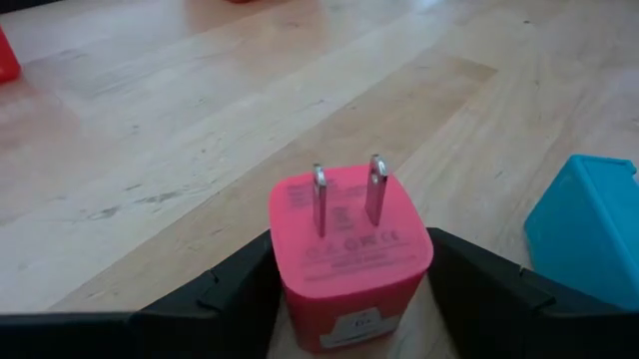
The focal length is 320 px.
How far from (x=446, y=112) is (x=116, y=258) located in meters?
0.15

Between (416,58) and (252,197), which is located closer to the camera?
(252,197)

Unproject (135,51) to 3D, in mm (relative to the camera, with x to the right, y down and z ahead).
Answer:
(-112, -80, 193)

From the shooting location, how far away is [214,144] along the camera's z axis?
138 mm

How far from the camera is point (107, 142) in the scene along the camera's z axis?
0.14 m

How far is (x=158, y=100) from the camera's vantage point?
159 millimetres

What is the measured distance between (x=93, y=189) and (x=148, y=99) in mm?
59

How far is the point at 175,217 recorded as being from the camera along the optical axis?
4.42 inches

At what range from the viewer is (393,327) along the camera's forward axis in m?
0.09

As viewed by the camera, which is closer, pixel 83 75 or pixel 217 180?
pixel 217 180

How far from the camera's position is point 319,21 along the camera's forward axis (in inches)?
8.64

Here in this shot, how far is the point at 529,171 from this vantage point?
127 millimetres

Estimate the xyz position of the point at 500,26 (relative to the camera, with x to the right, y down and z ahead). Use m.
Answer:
(0.120, -0.105, 0.215)

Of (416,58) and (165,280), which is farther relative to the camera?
(416,58)

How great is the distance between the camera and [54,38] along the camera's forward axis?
0.20 m

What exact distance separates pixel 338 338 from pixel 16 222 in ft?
0.38

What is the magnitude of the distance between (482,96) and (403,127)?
5.0 cm

